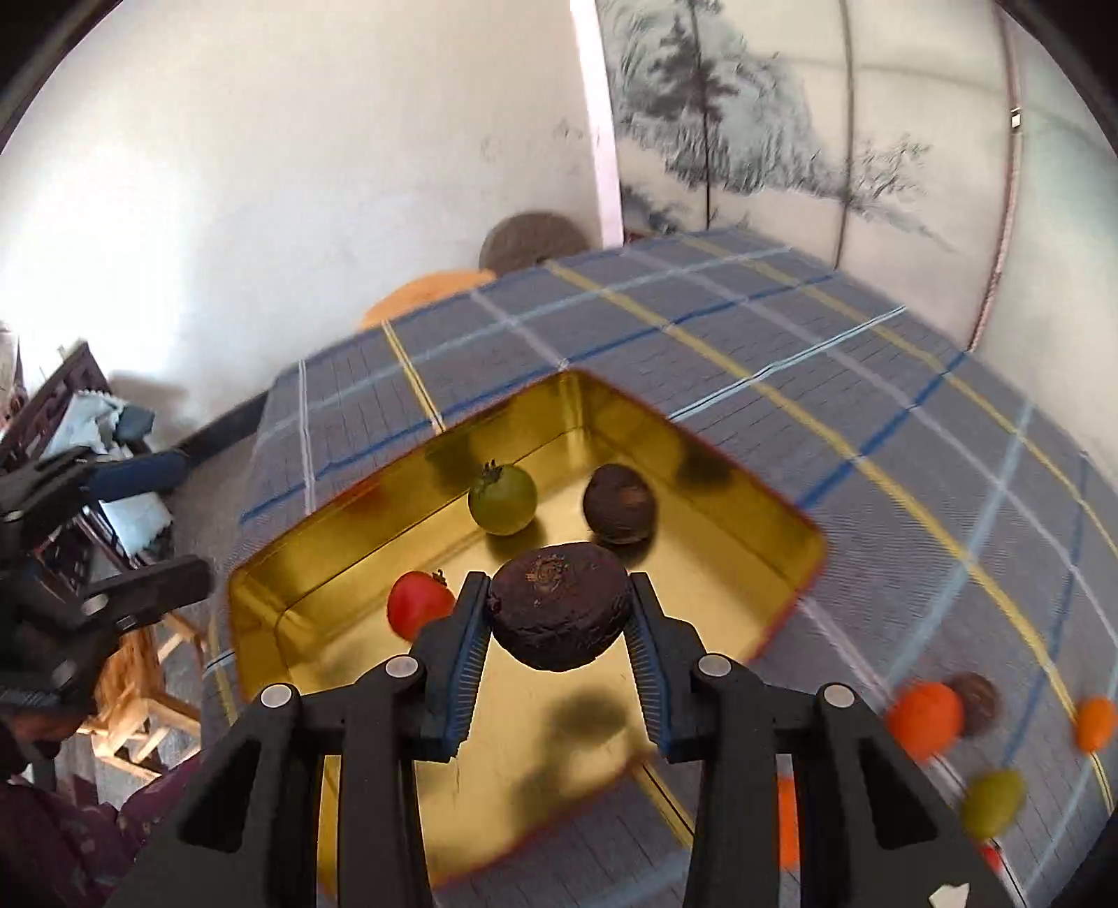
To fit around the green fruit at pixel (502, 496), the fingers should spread 1.3 in.
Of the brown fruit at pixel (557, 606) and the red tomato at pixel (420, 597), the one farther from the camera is the red tomato.
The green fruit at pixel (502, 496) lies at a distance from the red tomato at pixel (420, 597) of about 2.5 in.
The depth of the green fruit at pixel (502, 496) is 8.2 in.
